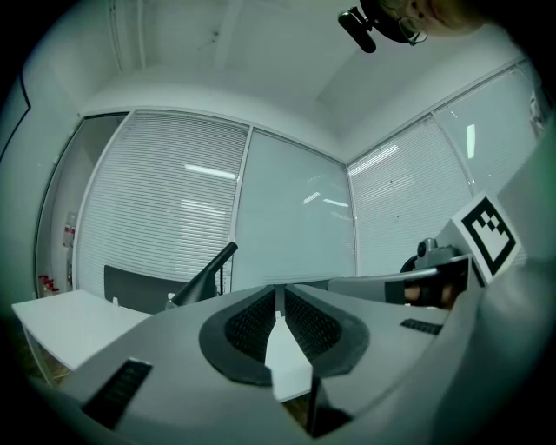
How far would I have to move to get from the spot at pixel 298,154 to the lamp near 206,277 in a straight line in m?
1.311 meters
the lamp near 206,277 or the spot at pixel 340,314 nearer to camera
the spot at pixel 340,314
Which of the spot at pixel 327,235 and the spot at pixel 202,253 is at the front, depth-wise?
the spot at pixel 202,253
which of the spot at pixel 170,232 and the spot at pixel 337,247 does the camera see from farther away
the spot at pixel 337,247
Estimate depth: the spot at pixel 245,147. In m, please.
1.010 meters
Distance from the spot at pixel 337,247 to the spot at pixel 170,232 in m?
1.391 meters
